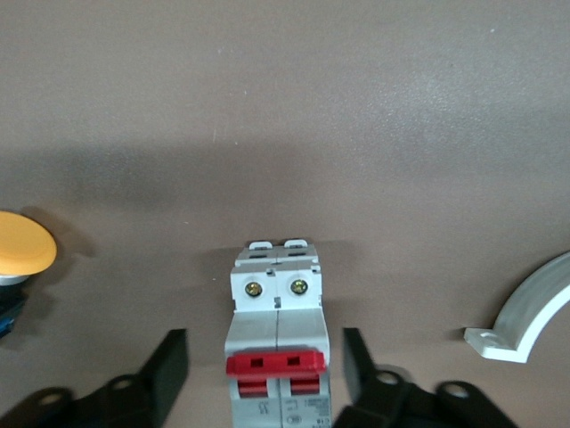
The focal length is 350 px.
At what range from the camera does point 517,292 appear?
0.577 feet

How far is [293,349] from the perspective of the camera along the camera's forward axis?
115 mm

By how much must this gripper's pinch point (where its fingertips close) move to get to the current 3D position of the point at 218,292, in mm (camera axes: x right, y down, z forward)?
(-25, -19, 17)

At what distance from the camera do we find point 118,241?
175 mm

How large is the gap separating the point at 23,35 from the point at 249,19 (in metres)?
0.103

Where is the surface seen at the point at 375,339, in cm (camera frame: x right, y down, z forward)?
(4.8, 6.7, 18.6)

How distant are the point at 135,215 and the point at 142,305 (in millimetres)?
49

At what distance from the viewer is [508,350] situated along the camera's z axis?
0.164m

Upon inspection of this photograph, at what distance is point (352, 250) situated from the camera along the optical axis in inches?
6.91

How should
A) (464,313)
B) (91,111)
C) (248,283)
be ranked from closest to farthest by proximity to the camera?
(248,283)
(91,111)
(464,313)

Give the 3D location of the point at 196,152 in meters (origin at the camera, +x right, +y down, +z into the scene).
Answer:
(-0.044, -0.030, 0.165)

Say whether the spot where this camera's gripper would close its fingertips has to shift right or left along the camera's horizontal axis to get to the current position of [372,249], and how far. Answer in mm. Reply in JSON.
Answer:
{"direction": "right", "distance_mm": 54}

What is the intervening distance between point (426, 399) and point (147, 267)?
0.456 ft

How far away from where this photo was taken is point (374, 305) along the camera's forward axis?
18.2 cm

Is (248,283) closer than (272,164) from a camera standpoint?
Yes

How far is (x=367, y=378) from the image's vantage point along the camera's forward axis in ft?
0.375

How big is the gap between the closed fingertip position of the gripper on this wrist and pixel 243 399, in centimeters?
4.6

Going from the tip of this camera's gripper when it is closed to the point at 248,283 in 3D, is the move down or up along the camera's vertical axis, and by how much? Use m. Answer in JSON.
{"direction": "up", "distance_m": 0.033}

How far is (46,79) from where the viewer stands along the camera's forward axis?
0.521 feet

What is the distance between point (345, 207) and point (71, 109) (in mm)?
139

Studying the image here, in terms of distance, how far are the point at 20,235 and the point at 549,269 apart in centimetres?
25.4

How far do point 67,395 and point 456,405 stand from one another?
0.114 metres

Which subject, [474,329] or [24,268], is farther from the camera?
[474,329]

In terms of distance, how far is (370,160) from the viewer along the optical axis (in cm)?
16.6

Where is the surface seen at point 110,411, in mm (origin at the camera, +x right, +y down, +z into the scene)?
(-49, 54, 94)

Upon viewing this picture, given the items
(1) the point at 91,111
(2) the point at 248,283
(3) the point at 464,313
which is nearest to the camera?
(2) the point at 248,283

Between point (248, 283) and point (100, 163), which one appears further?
point (100, 163)
